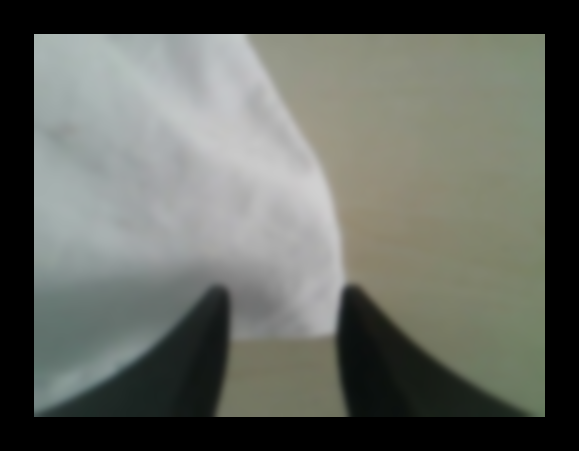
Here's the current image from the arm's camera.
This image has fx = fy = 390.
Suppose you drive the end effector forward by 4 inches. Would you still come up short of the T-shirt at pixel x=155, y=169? nope
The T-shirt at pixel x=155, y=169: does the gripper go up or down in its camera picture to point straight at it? up
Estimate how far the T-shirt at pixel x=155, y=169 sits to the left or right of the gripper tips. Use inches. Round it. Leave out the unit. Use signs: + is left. 2
